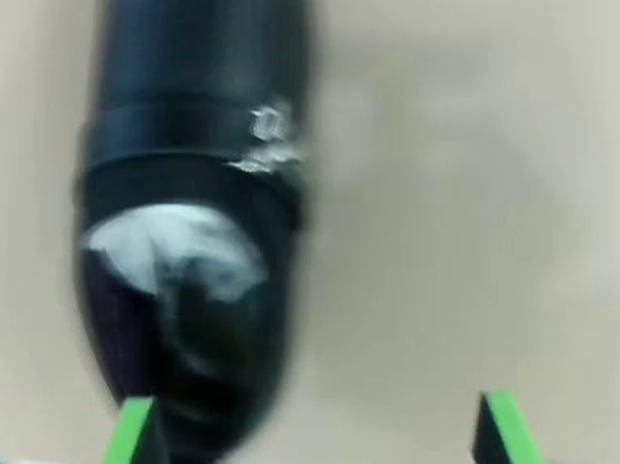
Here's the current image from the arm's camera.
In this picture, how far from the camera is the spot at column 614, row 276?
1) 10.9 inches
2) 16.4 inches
1) 10.9 inches
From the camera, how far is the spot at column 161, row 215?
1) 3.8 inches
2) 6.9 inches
2) 6.9 inches
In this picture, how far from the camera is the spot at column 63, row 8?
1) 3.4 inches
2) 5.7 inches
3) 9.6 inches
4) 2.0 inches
3) 9.6 inches
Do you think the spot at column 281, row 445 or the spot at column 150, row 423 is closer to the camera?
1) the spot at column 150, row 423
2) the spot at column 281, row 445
1) the spot at column 150, row 423
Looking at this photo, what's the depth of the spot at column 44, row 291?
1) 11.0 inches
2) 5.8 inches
1) 11.0 inches
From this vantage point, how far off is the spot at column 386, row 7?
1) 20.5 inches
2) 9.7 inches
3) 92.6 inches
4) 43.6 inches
2) 9.7 inches
